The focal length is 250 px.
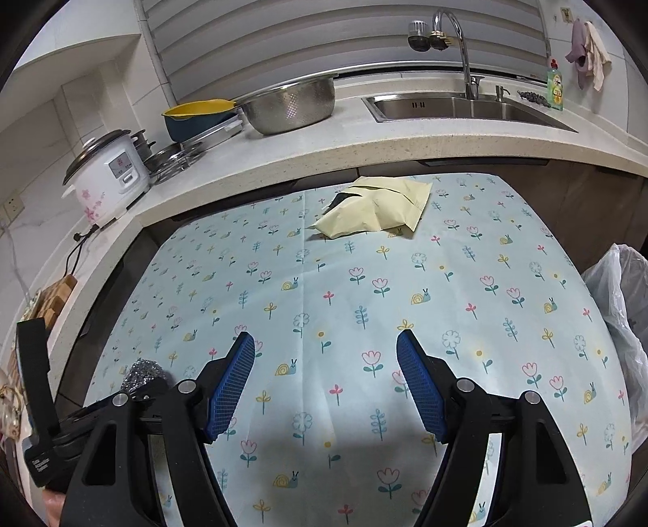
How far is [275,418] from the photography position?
175mm

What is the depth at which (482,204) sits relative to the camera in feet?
0.949

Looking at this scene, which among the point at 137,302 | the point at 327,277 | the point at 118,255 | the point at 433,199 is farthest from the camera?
the point at 118,255

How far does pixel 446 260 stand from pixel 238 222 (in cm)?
33.8

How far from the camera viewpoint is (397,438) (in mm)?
143

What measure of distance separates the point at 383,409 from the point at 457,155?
391 mm

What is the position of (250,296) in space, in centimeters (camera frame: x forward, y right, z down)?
(27.9, -8.7, 2.7)

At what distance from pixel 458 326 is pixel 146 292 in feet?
1.494

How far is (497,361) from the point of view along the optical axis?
6.17 inches

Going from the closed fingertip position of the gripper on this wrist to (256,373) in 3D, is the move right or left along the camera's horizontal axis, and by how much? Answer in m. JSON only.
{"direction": "left", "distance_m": 0.063}

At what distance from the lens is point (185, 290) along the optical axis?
1.066 feet

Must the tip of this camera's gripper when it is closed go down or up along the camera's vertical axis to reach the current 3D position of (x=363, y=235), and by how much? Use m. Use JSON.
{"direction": "up", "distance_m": 0.082}

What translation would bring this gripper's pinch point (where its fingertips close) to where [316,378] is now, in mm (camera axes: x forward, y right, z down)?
(64, -9, 50)

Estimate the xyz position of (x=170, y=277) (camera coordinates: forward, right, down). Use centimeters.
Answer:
(36.2, -25.8, 0.8)

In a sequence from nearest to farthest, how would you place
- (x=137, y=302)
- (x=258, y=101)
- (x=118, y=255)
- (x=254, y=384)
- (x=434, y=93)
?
(x=254, y=384), (x=137, y=302), (x=118, y=255), (x=258, y=101), (x=434, y=93)

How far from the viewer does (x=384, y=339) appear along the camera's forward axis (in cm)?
20.2

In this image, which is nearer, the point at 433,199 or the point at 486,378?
the point at 486,378

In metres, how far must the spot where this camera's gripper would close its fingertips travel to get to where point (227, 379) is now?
0.060

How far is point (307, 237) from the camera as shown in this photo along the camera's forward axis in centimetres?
32.7

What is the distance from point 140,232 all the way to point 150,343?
355 millimetres

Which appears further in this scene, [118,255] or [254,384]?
[118,255]

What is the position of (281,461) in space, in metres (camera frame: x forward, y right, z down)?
(0.148, -0.033, 0.142)

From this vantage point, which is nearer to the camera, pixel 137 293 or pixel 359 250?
pixel 359 250

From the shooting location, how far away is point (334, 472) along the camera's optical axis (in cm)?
13.5

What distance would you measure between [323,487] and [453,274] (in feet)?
0.722

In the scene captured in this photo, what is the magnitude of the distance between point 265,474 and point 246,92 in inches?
42.86

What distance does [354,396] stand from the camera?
174 millimetres
